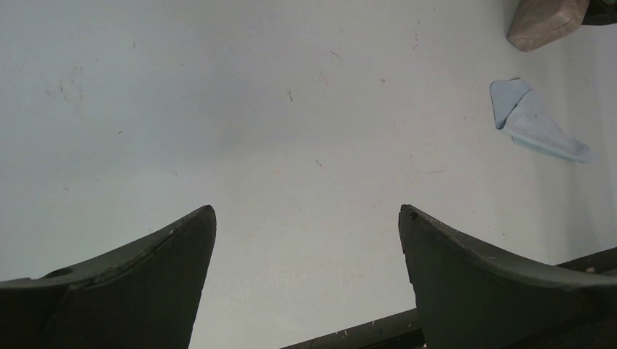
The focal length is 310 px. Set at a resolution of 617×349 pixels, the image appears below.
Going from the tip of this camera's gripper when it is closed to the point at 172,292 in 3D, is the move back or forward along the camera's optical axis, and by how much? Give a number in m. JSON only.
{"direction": "back", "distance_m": 0.048}

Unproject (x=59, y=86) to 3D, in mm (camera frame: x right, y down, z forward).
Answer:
(-202, -72, 250)

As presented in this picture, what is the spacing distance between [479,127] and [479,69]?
71mm

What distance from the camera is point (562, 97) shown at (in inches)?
16.33

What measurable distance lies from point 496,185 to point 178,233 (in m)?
0.381

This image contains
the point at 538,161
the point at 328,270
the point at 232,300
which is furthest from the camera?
the point at 538,161

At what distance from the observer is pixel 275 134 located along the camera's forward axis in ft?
0.983

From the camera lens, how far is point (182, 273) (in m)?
0.109

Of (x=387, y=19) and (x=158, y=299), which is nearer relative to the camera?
(x=158, y=299)

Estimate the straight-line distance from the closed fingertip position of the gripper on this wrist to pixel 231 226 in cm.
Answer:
15.5

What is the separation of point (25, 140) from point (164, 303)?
0.239 meters

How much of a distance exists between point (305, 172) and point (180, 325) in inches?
8.26

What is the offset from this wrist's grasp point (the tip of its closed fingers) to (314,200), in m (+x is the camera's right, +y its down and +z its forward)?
(0.006, 0.006, 0.160)

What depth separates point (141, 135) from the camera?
0.266 metres

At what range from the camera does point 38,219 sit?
0.243m

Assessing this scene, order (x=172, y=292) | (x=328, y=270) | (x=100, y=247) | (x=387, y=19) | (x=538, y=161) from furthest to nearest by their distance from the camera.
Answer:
(x=538, y=161), (x=387, y=19), (x=328, y=270), (x=100, y=247), (x=172, y=292)

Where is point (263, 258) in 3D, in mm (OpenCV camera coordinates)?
(-44, 77, 292)

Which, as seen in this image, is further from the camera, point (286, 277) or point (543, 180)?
point (543, 180)

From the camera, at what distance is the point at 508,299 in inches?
2.65

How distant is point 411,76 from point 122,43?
28.5 cm

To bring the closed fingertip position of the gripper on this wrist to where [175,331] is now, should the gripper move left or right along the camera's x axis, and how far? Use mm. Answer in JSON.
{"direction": "left", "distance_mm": 44}

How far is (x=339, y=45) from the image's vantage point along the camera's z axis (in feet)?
1.060

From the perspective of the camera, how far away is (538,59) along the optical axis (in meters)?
0.404

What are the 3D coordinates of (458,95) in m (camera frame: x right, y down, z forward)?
(0.173, -0.094, 0.365)

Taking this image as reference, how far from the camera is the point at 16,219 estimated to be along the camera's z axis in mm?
239

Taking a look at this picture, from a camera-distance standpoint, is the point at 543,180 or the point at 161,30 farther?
the point at 543,180

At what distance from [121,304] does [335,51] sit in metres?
0.302
